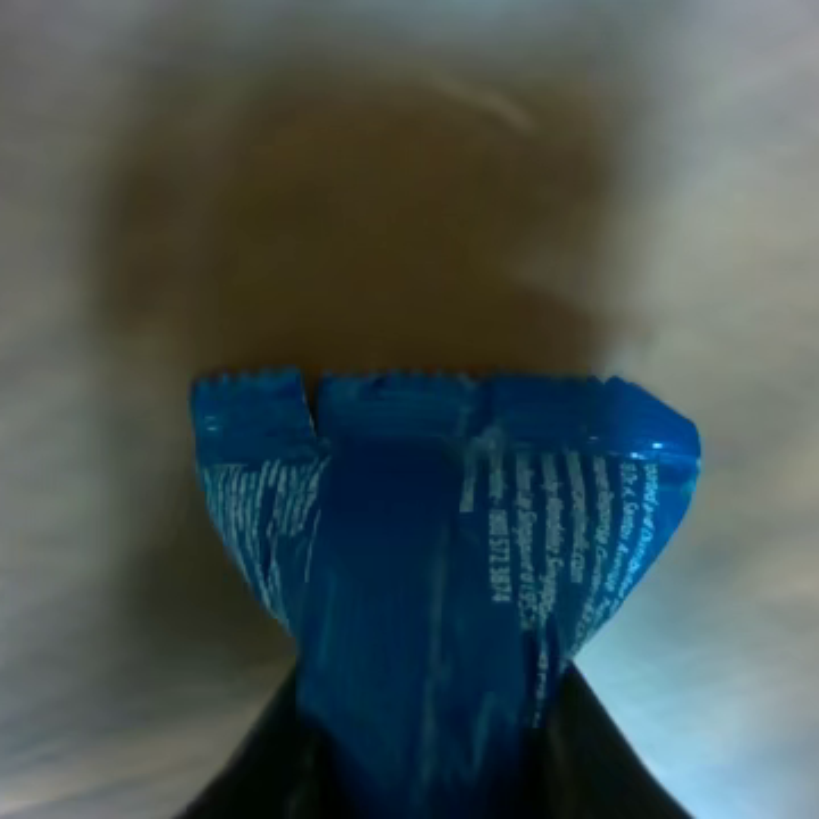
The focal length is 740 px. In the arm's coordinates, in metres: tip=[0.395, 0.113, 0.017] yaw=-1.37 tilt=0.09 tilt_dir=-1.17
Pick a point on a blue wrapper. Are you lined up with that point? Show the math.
Blue wrapper: at (449, 513)
Where the gripper would land: (421, 571)
Gap right in the picture ≈ 0.001 m
Gap up in the picture ≈ 0.027 m
Picture right, in the arm's axes = (cos(yaw), sin(yaw)) = (cos(-1.37), sin(-1.37)) = (0.199, -0.980)
Picture up, in the arm's axes = (-sin(yaw), cos(yaw)) = (0.980, 0.199)
Move = gap right · picture right + gap up · picture up = 0.001 · (0.199, -0.980) + 0.027 · (0.980, 0.199) = (0.027, 0.004) m
Goal = tip + move = (0.395, 0.113) + (0.027, 0.004) = (0.422, 0.117) m
Distance to move = √(0.027² + 0.004²) = 0.027 m
Lined up (within 0.02 m)? 0.027 ≥ 0.02, so no
